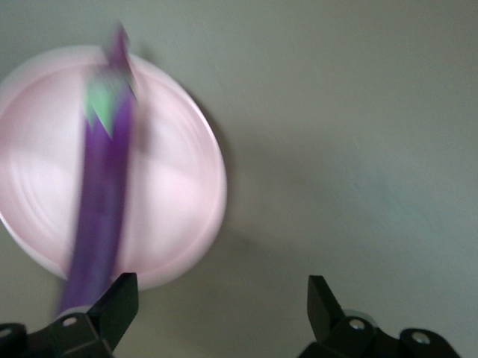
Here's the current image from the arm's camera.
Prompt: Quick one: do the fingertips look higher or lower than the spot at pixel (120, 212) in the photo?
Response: The fingertips are lower in the photo.

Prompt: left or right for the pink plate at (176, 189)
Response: To bring the tool in line with the pink plate at (176, 189), nudge it left.

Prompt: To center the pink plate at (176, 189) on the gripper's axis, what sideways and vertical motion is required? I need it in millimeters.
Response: The alignment correction needed for the pink plate at (176, 189) in the gripper's own frame is 48 mm to the left and 47 mm up.

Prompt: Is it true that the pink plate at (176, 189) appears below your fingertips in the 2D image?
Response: No.

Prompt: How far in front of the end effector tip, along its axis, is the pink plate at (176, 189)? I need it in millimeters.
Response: Counting only the direction the gripper points, the pink plate at (176, 189) is ahead of the jaw tips by 101 mm.

